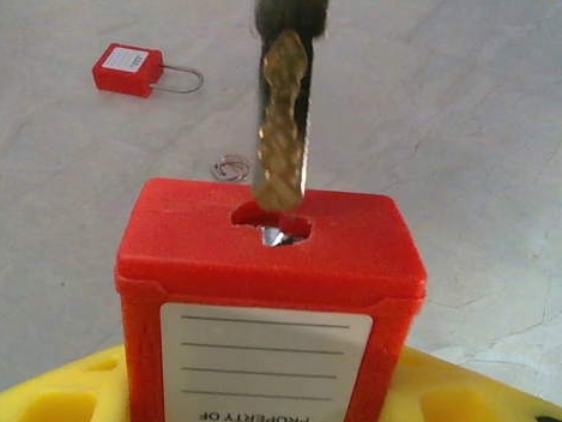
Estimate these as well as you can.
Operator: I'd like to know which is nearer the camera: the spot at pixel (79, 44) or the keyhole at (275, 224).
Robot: keyhole at (275, 224)
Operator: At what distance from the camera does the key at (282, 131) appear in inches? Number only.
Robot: 2.5
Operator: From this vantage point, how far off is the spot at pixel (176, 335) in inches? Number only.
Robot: 2.5
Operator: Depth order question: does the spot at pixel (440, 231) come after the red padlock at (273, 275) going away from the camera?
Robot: yes
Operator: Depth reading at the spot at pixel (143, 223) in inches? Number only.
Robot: 2.5
